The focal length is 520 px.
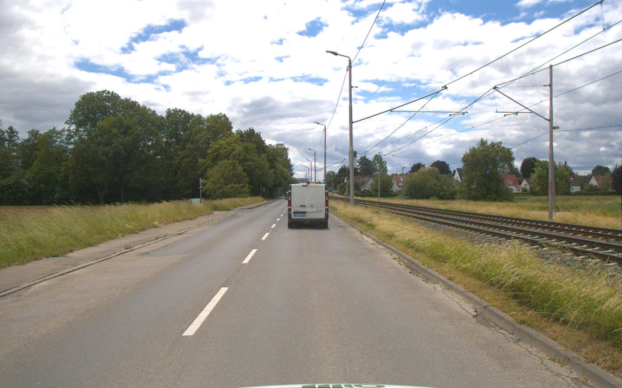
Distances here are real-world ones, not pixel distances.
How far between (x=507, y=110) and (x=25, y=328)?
27762 mm

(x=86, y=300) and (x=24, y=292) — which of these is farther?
(x=24, y=292)

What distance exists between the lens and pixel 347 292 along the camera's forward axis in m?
8.36

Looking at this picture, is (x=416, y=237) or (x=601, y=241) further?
(x=601, y=241)

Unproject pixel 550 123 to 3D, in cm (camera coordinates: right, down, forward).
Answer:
(1346, -368, 3002)

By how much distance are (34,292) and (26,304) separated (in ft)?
3.53

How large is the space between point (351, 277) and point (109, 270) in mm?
5462

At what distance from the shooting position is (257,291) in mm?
8311

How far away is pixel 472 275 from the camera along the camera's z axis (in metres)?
9.38

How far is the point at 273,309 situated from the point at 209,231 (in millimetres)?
15761

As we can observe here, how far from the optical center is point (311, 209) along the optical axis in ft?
74.2

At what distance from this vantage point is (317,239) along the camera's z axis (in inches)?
707

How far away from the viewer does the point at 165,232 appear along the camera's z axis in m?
22.2

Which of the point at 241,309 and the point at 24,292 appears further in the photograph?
the point at 24,292

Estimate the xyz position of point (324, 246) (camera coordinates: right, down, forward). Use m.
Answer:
(0.24, 1.57, 15.43)

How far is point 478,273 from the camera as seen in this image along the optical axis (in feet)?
29.9

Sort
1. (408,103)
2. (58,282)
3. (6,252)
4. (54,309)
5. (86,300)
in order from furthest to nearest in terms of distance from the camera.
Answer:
(408,103) → (6,252) → (58,282) → (86,300) → (54,309)

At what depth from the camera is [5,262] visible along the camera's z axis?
11752 mm

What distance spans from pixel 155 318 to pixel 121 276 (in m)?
4.43

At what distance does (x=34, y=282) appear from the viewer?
990 centimetres

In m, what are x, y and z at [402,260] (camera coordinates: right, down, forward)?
(2.11, 1.62, 12.72)

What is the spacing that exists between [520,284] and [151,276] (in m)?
6.80

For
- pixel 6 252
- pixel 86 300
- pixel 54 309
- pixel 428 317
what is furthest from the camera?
pixel 6 252
